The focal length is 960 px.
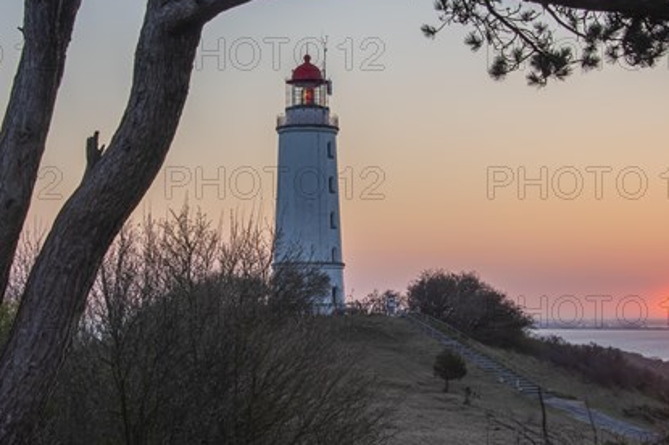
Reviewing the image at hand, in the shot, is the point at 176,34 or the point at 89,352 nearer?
the point at 176,34

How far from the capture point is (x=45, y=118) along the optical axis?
29.5 ft

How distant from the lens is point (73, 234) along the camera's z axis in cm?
852

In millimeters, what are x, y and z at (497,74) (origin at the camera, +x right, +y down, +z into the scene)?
(1830, -1658, 10814)

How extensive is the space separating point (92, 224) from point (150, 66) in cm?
155

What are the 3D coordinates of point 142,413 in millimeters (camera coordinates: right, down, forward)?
(-3036, 3023, 15119)

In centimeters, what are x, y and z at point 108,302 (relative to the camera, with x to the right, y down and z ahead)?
(-366, 130, 1551)

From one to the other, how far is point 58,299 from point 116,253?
25.2 feet

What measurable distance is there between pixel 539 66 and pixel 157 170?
14.8 ft

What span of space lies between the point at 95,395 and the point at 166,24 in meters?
8.42

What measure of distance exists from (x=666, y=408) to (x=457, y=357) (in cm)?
873

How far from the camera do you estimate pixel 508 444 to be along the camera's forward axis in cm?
2827

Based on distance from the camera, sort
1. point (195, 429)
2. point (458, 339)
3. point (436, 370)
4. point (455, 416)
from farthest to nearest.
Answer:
point (458, 339), point (436, 370), point (455, 416), point (195, 429)

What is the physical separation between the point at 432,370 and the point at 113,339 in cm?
2947

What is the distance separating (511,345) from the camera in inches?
2247

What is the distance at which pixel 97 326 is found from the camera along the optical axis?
15756 millimetres

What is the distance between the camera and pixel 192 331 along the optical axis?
15635 millimetres

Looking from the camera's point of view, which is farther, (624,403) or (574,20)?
(624,403)

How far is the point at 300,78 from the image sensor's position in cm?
4814

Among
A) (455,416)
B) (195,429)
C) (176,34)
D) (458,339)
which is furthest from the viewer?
(458,339)

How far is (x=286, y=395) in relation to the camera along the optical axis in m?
15.9

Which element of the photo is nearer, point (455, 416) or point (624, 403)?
point (455, 416)

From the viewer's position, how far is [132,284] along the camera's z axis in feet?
52.2
